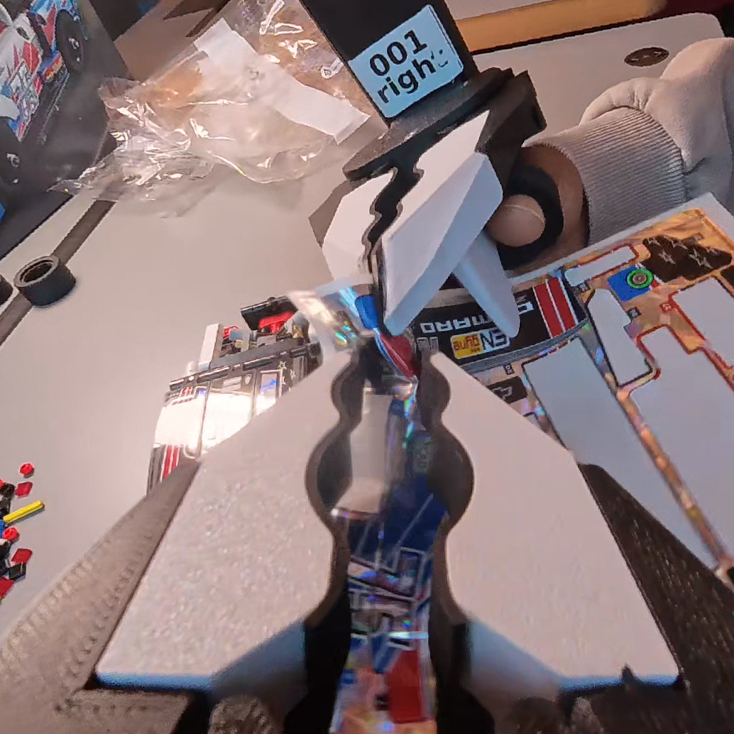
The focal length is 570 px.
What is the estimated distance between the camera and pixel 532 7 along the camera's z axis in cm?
58.6

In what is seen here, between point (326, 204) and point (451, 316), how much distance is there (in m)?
0.081

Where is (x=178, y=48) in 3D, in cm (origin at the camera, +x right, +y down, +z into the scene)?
(-25.3, -42.8, 82.5)

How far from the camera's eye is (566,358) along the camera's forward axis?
171 mm

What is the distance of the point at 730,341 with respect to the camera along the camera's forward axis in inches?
6.16

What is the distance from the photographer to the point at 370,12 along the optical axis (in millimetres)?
231

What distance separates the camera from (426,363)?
0.126 meters

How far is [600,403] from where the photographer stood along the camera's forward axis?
0.159 meters

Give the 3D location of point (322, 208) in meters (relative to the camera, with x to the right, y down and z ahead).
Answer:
(-0.017, -0.062, 0.234)

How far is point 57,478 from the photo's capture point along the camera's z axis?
1.189 ft

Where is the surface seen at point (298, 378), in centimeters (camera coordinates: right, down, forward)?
(-3.0, 0.6, 25.9)

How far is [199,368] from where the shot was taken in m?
0.322

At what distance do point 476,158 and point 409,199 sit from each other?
22 mm

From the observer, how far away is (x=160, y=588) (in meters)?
0.073
